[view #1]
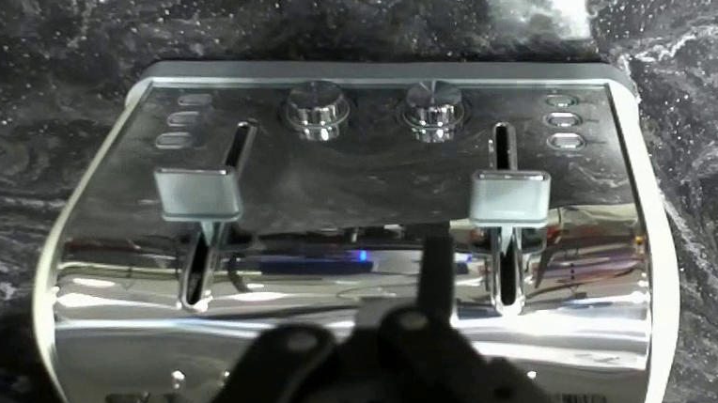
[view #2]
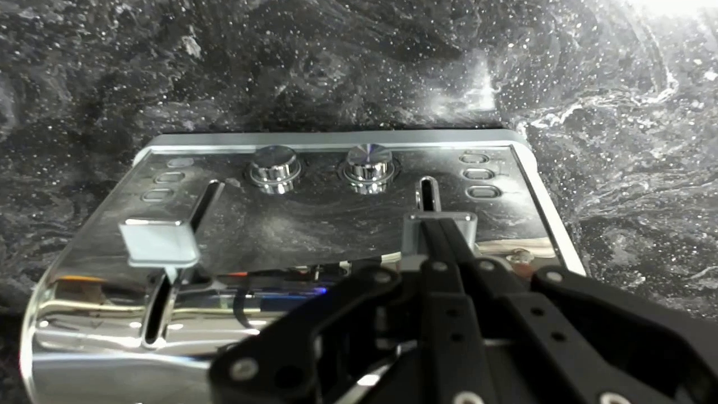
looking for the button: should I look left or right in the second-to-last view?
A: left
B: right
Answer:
B: right
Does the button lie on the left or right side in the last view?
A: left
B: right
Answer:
A: left
